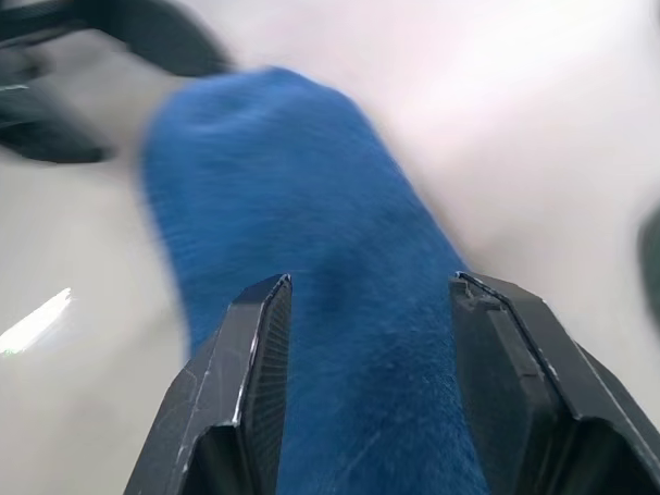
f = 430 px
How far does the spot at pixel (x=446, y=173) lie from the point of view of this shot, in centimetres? 14.1
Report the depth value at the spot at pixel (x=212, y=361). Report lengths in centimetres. 6.7
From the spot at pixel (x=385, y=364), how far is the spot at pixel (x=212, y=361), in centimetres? 5.4
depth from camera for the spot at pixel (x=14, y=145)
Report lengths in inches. 5.1
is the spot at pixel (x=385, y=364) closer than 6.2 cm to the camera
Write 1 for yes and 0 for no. 0
